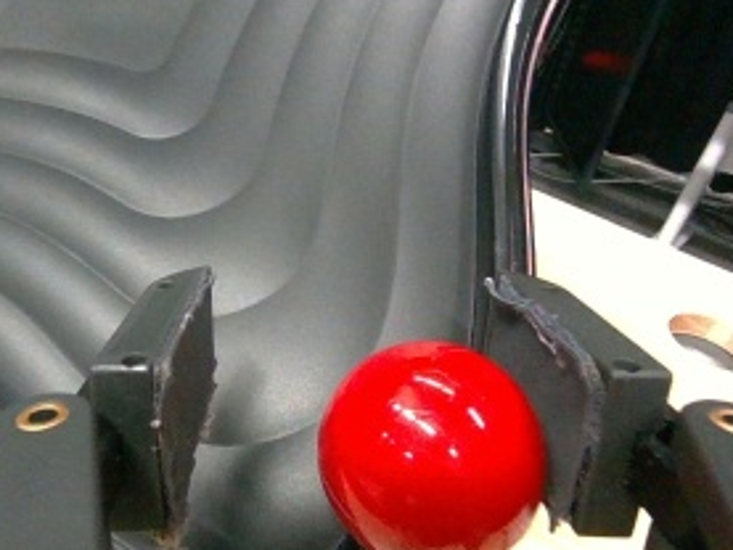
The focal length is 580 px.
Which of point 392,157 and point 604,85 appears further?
point 604,85

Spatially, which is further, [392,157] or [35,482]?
[392,157]

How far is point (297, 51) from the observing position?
18.3 cm

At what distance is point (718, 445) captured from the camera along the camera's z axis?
6.5 centimetres

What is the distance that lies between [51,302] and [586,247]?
1.180 ft

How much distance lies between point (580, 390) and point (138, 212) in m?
0.130

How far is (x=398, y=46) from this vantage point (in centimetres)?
17.9

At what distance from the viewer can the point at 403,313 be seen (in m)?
0.145

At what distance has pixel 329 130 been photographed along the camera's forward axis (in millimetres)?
169

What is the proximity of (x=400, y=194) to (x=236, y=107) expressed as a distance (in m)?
0.061

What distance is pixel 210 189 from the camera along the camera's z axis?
166 mm

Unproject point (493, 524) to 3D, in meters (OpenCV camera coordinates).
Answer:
(0.016, 0.033, 0.077)

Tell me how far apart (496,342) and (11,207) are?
0.143 meters

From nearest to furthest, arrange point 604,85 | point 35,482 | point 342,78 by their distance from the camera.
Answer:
point 35,482, point 342,78, point 604,85

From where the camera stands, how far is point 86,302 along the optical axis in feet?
0.477

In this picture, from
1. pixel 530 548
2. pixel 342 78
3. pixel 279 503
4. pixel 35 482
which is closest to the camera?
pixel 35 482

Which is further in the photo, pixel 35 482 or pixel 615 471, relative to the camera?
pixel 615 471

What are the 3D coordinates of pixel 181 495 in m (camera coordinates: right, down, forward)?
(-0.025, 0.030, 0.074)

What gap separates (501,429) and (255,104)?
133 mm

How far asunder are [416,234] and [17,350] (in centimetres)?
10.7

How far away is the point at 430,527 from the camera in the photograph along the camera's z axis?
75 millimetres

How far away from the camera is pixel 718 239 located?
1.720 m

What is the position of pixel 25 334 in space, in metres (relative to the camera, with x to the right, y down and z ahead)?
(-0.088, 0.015, 0.138)
